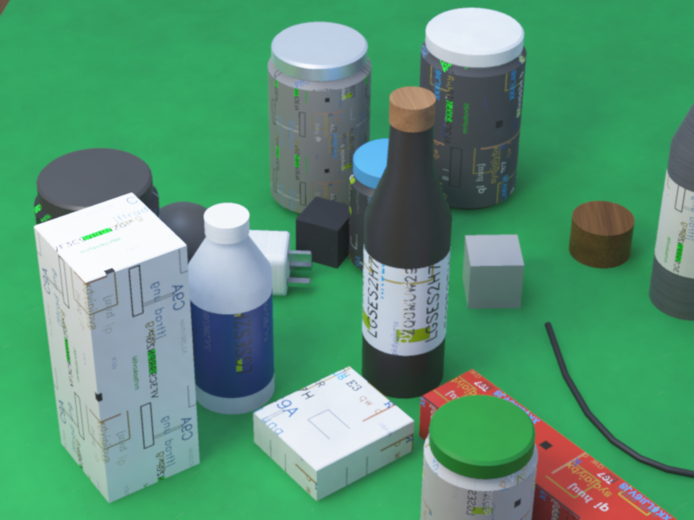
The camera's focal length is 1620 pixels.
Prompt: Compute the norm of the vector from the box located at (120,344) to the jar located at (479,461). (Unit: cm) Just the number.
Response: 23.4

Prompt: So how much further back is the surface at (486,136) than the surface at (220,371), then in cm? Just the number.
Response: 18.8

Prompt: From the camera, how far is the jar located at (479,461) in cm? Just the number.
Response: 97.0

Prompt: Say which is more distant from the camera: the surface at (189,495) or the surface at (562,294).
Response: surface at (562,294)

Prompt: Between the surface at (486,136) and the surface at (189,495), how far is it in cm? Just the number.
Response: 41.1

